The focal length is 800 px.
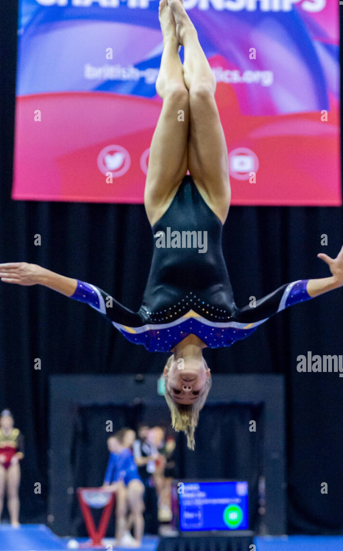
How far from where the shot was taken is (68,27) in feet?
24.2

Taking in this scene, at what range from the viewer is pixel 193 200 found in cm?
445

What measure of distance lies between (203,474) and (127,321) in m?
3.91

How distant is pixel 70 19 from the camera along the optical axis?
7.40 meters

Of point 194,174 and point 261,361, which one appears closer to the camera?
point 194,174

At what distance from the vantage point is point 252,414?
7493 millimetres

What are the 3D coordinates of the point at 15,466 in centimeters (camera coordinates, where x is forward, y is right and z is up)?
(750, -146, -179)

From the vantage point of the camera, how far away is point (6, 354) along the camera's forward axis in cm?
788

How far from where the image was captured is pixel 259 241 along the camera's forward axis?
7.97 m

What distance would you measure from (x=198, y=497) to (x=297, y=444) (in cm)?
187

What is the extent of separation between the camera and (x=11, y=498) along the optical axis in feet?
24.8

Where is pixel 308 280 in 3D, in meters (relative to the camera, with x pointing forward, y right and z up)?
(4.06, 0.70, -0.03)

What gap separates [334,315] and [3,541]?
3753mm

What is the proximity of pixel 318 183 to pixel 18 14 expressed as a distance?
3.40 m

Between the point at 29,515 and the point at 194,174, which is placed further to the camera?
the point at 29,515

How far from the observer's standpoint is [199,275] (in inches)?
166

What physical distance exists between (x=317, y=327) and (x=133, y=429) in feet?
6.84

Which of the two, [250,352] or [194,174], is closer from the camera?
[194,174]

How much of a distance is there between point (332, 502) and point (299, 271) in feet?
7.52

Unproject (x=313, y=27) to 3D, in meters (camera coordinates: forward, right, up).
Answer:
(7.45, 1.33, 2.33)

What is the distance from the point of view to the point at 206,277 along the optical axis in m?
4.21
